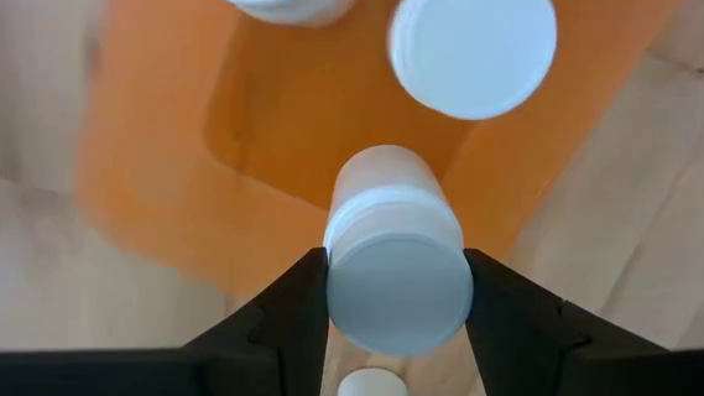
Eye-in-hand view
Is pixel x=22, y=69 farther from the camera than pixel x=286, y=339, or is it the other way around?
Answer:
Pixel x=22, y=69
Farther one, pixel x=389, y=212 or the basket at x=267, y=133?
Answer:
The basket at x=267, y=133
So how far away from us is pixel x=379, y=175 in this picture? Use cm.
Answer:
13.0 cm
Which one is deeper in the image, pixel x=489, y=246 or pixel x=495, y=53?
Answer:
Pixel x=489, y=246
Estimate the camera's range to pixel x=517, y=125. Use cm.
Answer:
19.3 cm
